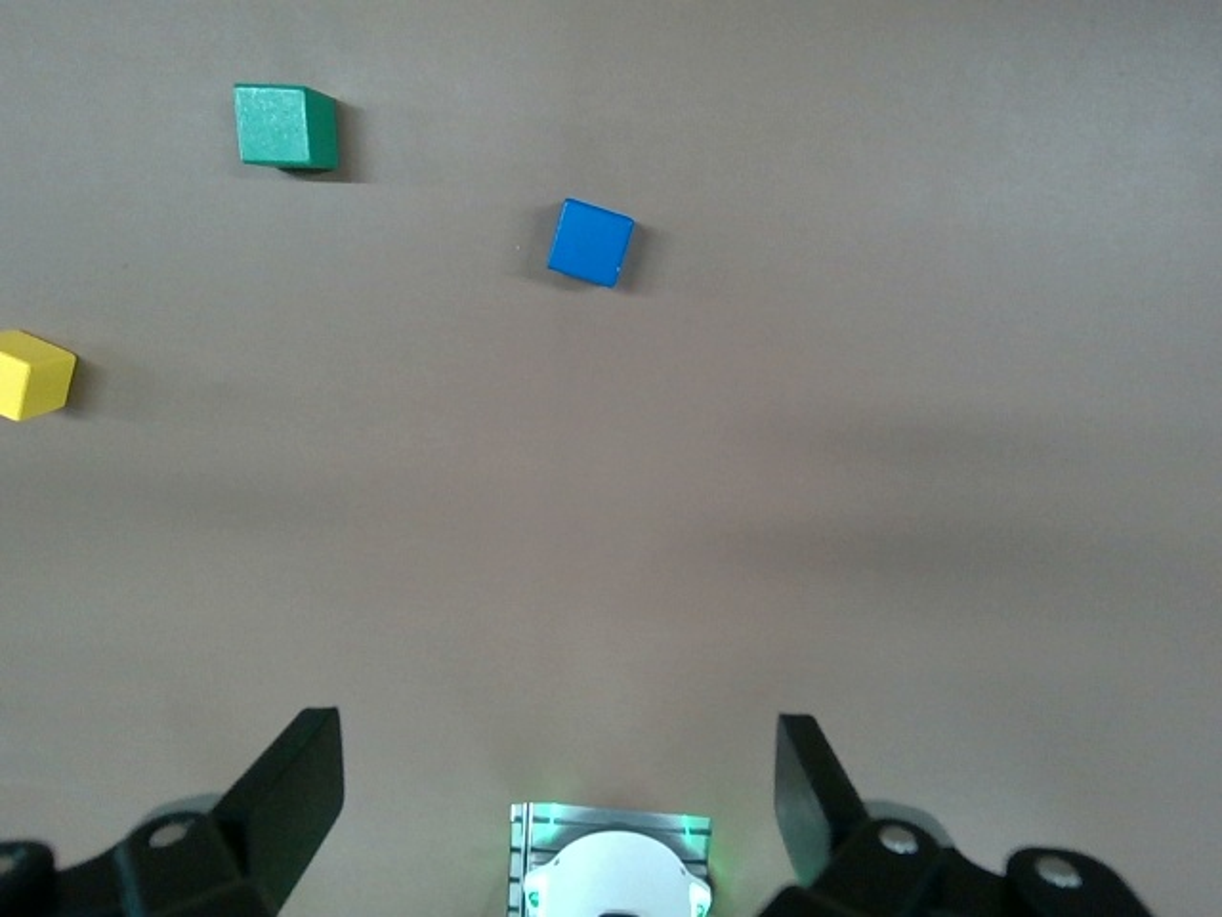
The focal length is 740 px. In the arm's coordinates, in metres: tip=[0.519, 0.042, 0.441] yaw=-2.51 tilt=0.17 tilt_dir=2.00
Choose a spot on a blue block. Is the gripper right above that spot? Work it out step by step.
Blue block: at (592, 234)
Spot straight below the gripper: (614, 383)
Offset right in the picture ≈ -0.013 m
Offset up in the picture ≈ 0.113 m
Picture right, in the arm's axes = (cos(yaw), sin(yaw)) = (cos(-2.51), sin(-2.51)) = (-0.807, -0.590)
Picture up, in the arm's axes = (-sin(yaw), cos(yaw)) = (0.590, -0.807)
Move = offset right * picture right + offset up * picture up = -0.013 * (-0.807, -0.590) + 0.113 * (0.590, -0.807) = (0.077, -0.084) m
Goal = tip + move = (0.519, 0.042) + (0.077, -0.084) = (0.596, -0.042) m
Length of the move = sqrt(0.077^2 + (-0.084)^2) = 0.114 m
Lined up (within 0.02 m)? 0.114 >= 0.02, so no
